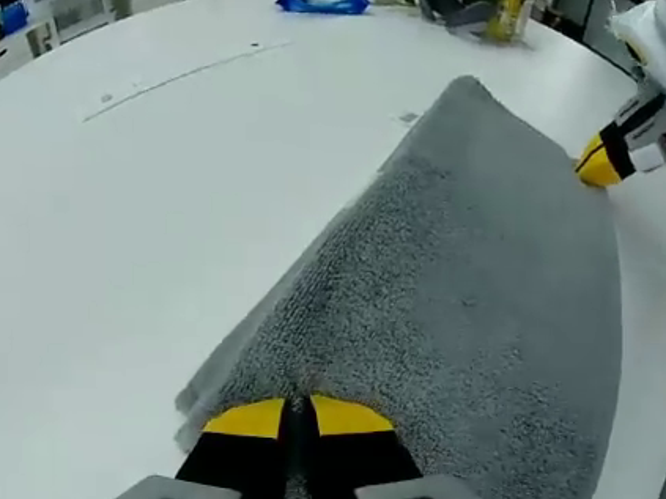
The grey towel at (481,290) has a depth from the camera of 5.6 inches.
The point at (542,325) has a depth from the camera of 5.3 inches.
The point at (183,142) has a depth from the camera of 9.0 inches.
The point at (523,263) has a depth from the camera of 6.1 inches.
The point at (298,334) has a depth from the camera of 4.8 inches.
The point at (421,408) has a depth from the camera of 4.4 inches.
